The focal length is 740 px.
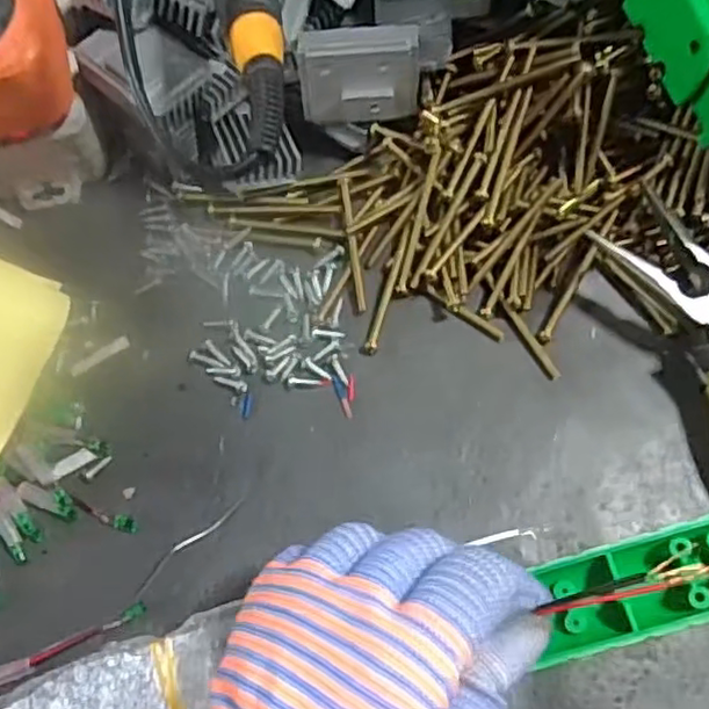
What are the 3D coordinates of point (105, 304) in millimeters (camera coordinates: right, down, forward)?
(-107, -19, 320)

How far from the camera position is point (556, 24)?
32.1 cm

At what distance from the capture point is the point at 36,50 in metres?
0.288

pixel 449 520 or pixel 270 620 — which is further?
pixel 449 520

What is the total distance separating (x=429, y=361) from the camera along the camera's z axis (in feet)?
1.013

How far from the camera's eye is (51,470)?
0.287 meters

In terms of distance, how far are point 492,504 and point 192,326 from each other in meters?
0.144

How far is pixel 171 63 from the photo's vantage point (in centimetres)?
31.0

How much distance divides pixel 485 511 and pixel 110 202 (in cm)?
20.8

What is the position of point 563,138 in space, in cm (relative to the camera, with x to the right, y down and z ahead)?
(8.4, -8.3, 32.6)

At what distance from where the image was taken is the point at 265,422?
0.984 feet

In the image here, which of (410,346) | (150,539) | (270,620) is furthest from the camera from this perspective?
(410,346)

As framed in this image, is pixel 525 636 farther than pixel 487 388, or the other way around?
pixel 487 388

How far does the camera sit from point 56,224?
1.098 ft

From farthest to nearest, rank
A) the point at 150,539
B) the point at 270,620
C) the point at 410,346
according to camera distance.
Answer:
the point at 410,346 → the point at 150,539 → the point at 270,620

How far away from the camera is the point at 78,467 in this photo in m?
0.291

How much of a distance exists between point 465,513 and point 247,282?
13.2cm

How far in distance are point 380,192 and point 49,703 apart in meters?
0.244

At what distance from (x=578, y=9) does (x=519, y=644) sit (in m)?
0.245

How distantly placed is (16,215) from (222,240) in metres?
0.093

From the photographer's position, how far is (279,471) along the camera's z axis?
29.2 centimetres

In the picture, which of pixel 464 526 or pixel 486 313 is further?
pixel 486 313

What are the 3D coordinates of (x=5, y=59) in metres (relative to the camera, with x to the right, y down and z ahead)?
(-0.125, -0.101, 0.283)
